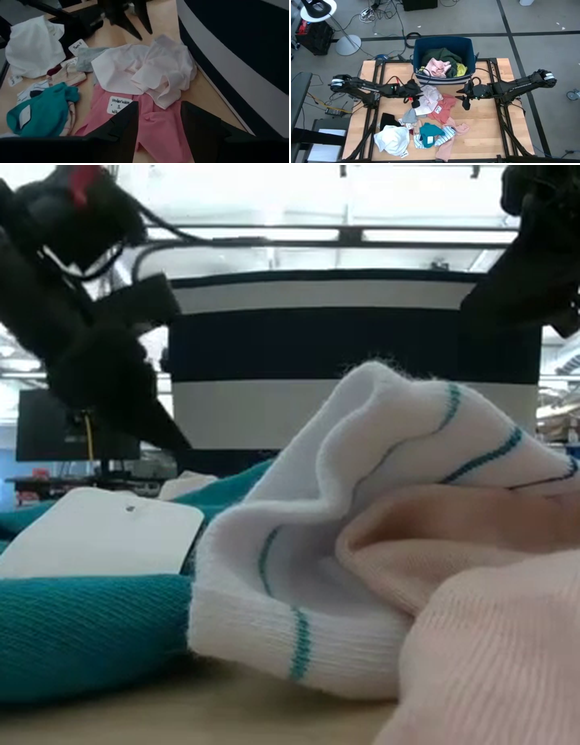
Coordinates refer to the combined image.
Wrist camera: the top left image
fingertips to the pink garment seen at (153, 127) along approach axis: 10 centimeters
